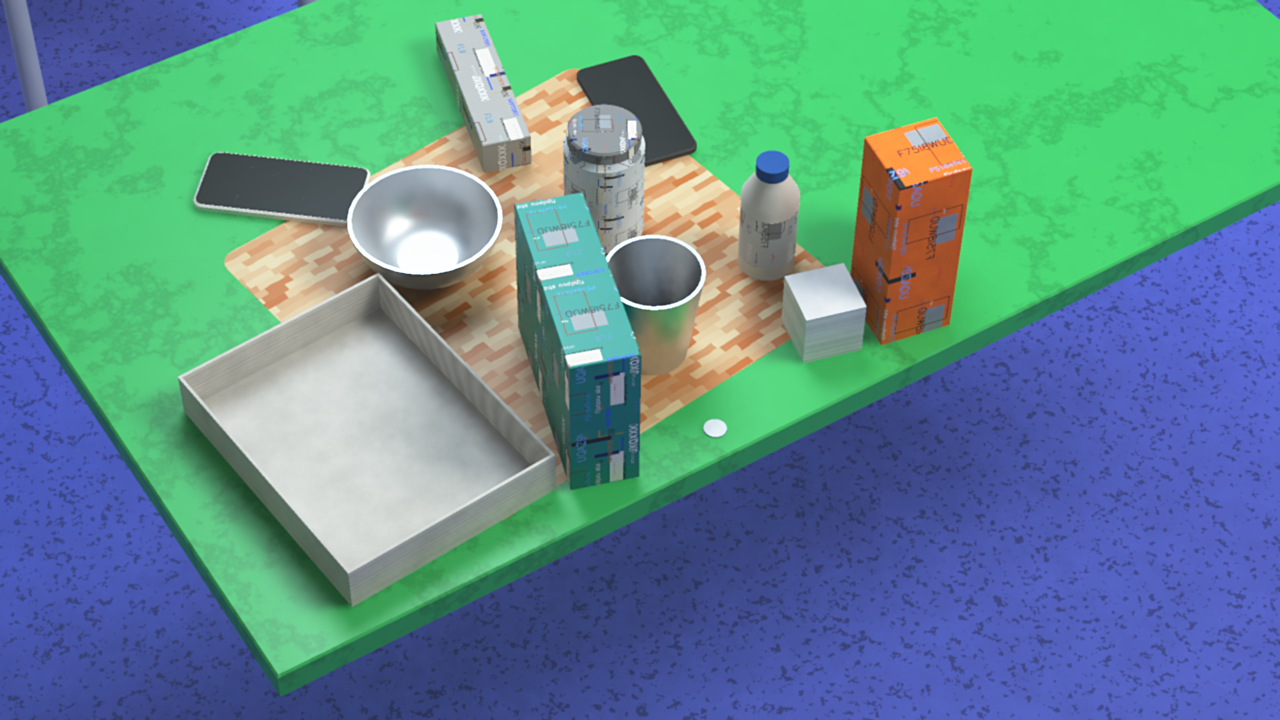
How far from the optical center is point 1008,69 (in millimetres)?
2589

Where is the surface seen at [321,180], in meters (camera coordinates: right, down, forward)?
(-0.302, -0.170, 2.457)

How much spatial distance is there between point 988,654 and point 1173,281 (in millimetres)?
668

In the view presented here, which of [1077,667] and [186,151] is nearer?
[186,151]

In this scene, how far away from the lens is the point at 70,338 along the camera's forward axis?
91.69 inches

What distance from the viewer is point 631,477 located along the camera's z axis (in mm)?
2225

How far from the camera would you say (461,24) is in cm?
256.8

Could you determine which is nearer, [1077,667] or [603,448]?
[603,448]

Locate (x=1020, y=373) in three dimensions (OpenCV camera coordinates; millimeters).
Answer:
(481, 17, 3274)

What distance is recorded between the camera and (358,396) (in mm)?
2282

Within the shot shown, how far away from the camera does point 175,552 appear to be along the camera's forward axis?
3066 mm

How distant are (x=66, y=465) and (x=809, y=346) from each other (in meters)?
1.209

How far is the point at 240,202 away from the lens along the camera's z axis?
95.91 inches

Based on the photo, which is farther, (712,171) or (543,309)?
(712,171)

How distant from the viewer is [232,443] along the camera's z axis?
2.196 m

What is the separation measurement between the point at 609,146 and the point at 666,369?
0.206 m

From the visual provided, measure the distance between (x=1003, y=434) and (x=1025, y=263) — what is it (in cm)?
82.4
